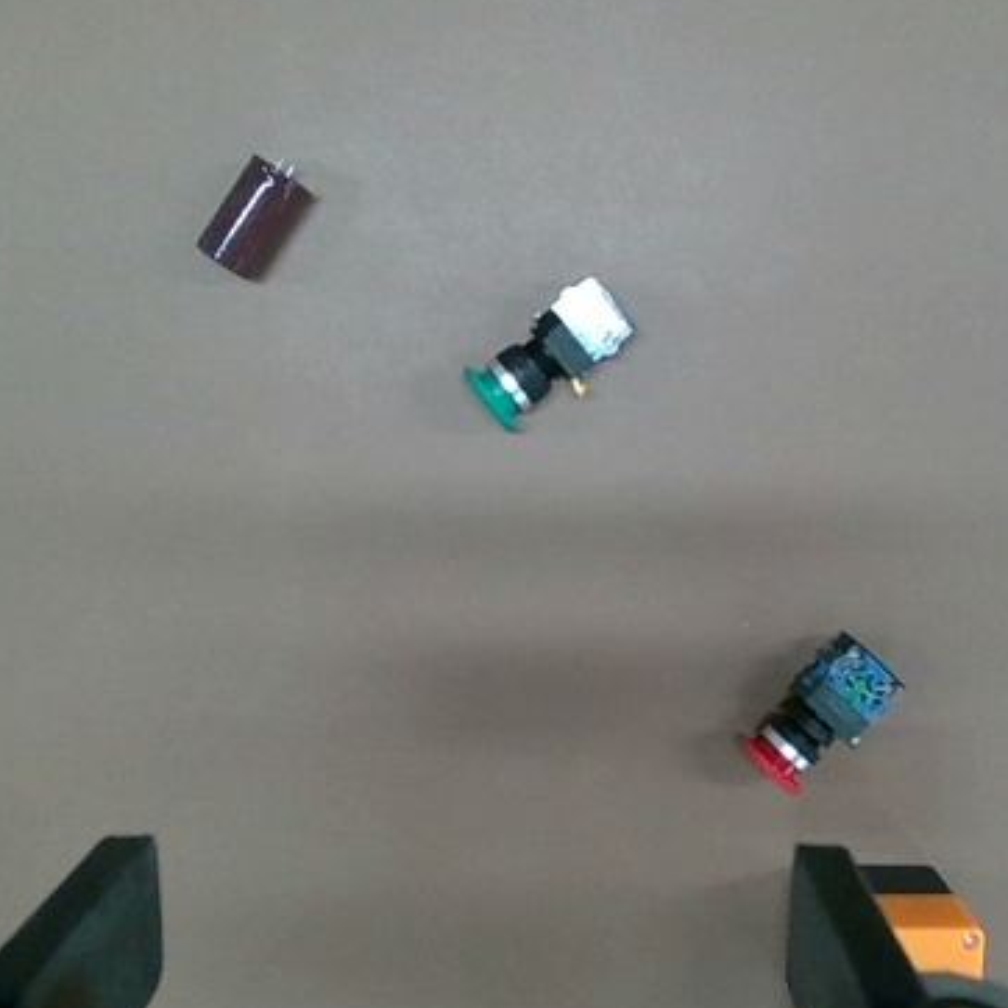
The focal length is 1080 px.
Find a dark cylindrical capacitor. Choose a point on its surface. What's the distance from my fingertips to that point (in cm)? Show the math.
Where the fingertips would meet: at (484, 867), depth ≈ 16.4 cm
Dark cylindrical capacitor: at (265, 204), depth ≈ 49.4 cm
Ahead = object depth - fingertip depth = 49.4 - 16.4 = 33.0 cm
Right of the fingertips ≈ -12.2 cm
Down from the fingertips ≈ -18.4 cm
Total distance = √(ahead² + right² + down²) = √(33.0² + (-12.2)² + (-18.4)²) = 39.7 cm
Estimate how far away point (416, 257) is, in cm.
52.1
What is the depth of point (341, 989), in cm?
56.7
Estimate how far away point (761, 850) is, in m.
0.56
